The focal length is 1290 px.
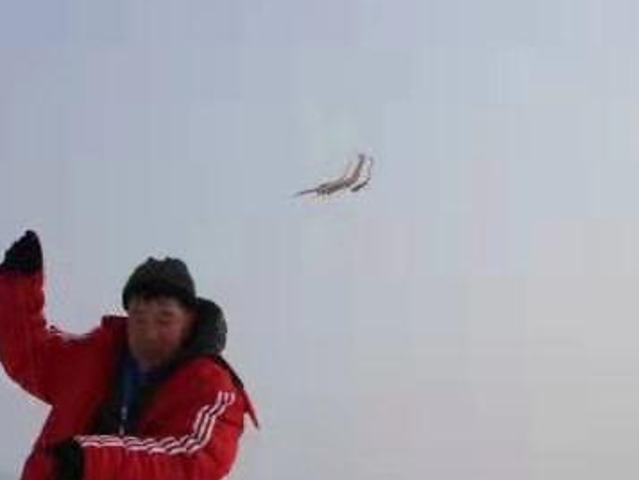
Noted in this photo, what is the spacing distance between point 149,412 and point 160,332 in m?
0.25

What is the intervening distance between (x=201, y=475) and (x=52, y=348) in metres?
0.71

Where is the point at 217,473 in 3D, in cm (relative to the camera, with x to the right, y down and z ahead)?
(-28, 65, 357)

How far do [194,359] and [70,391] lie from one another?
371mm

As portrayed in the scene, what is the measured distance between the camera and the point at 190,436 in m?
3.52

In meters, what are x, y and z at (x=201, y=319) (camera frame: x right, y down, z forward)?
(-0.36, 0.24, 3.89)

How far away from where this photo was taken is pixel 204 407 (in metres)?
3.60

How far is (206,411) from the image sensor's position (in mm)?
3592

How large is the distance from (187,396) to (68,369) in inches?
17.1

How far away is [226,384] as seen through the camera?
373cm

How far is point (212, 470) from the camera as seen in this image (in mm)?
3533

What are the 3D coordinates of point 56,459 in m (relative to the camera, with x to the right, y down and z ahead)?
(-0.66, 0.55, 3.20)

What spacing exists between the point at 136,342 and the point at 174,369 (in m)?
0.15

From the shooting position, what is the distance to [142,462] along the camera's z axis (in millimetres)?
3310

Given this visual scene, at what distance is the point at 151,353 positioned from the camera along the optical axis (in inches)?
151

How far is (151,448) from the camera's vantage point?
3369 millimetres

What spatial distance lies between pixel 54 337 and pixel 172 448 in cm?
68

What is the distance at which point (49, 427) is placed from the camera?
3751mm
